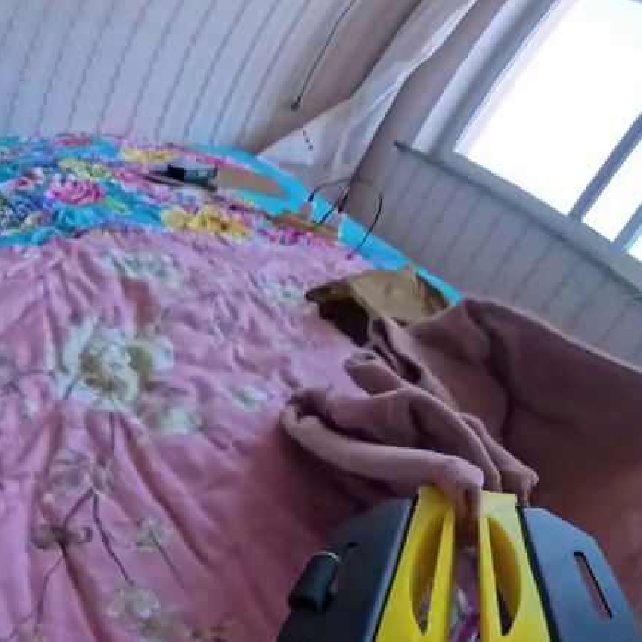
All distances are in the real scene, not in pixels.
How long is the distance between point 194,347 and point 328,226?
81.5cm

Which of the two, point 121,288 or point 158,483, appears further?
point 121,288

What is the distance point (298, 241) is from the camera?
1183 millimetres

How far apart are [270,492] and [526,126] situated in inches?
81.22

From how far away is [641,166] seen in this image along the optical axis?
1.43m

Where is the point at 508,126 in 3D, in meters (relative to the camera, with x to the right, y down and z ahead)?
(0.799, -1.016, 1.892)

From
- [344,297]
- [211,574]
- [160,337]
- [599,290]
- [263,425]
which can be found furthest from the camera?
[599,290]

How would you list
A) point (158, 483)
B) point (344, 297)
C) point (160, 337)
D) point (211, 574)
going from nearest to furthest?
1. point (211, 574)
2. point (158, 483)
3. point (160, 337)
4. point (344, 297)

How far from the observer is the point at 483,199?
1777mm

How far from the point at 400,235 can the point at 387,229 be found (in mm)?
88

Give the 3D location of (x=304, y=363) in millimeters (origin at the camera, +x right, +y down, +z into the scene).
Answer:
(-23, 59, 612)

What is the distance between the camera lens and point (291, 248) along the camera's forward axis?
1.07 meters

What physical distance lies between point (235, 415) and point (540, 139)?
1.94 metres

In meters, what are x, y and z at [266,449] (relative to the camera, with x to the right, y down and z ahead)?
(-0.061, 0.129, 0.434)

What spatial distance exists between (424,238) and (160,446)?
1768mm

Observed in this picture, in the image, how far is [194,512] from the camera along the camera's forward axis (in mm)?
350

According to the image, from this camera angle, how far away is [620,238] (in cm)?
147.0

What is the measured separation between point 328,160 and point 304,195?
0.59 m

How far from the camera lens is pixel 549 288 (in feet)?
5.05

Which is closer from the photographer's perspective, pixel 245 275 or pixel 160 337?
pixel 160 337

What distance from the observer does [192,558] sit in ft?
1.01

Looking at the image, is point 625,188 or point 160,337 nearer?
point 160,337

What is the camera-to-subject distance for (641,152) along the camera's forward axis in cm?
142.8
